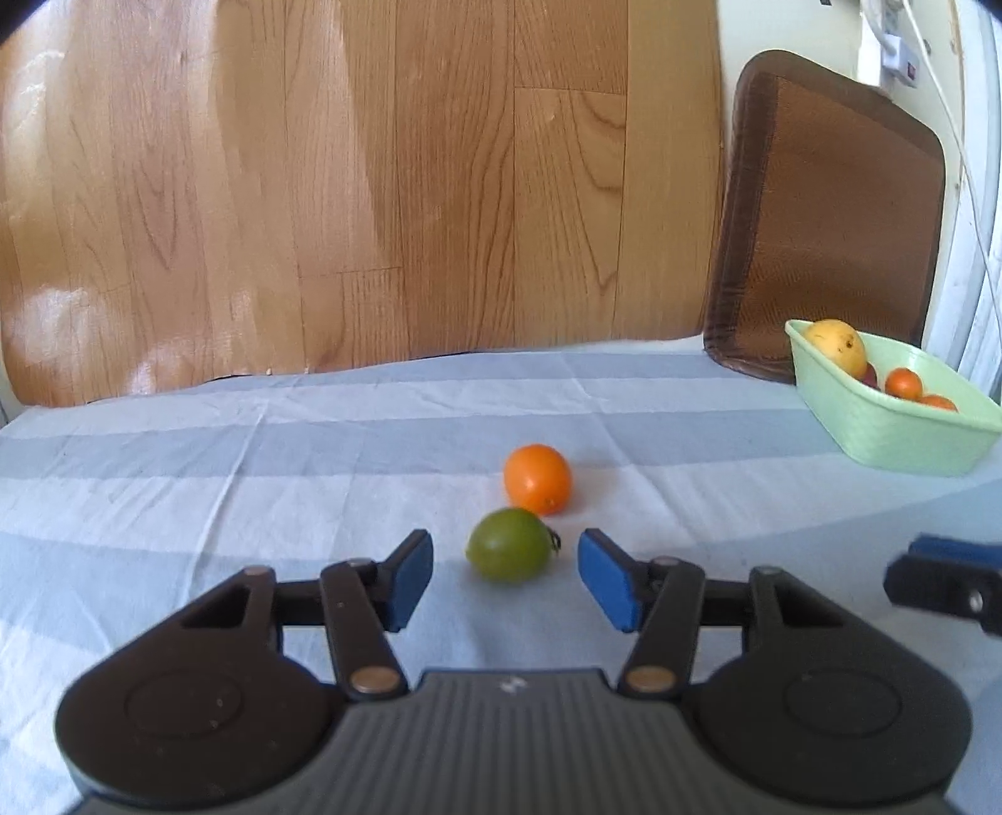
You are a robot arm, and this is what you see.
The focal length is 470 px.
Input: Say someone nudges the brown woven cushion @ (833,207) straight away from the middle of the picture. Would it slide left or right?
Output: right
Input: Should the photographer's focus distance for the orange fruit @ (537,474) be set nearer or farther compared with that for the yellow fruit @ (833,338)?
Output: nearer
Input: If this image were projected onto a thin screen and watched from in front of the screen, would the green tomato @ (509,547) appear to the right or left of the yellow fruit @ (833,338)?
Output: left
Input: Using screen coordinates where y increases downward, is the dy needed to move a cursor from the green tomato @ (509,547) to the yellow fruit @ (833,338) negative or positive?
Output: negative
